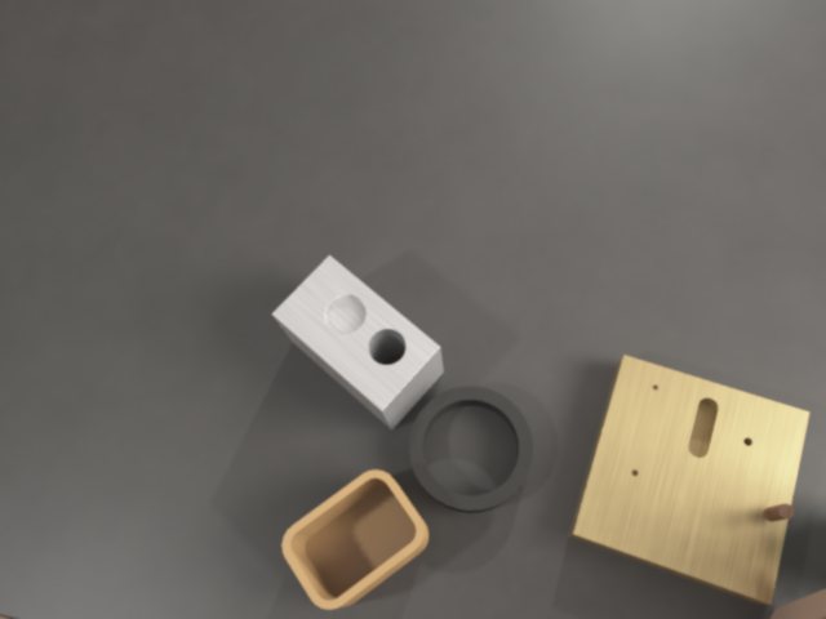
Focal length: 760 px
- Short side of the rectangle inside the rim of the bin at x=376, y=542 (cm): 5.5 centimeters
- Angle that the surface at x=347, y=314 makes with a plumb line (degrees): 90°
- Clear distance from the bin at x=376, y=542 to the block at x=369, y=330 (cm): 4.1 centimeters
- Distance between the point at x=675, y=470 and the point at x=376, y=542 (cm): 23.8 centimeters
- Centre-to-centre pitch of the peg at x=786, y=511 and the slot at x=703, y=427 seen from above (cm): 7.7 centimeters
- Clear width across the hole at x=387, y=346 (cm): 2.9 centimeters
